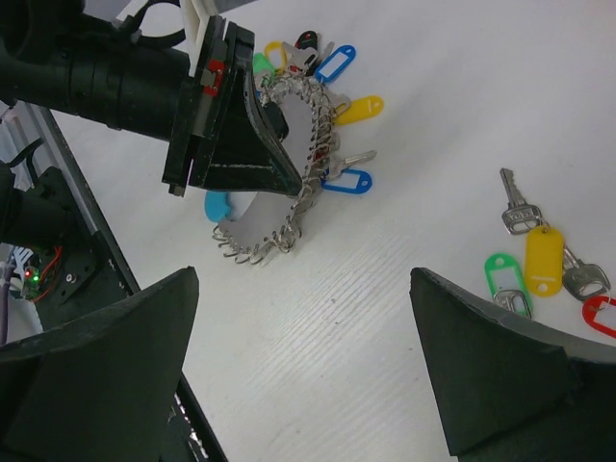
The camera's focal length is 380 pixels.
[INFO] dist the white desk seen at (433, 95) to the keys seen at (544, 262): 164 mm
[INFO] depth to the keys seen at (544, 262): 250 mm
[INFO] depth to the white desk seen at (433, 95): 323 mm
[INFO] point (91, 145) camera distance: 494 mm
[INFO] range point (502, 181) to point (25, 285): 513 mm
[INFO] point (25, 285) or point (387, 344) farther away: point (25, 285)
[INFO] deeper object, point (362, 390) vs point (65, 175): point (65, 175)
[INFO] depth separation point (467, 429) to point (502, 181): 182 mm
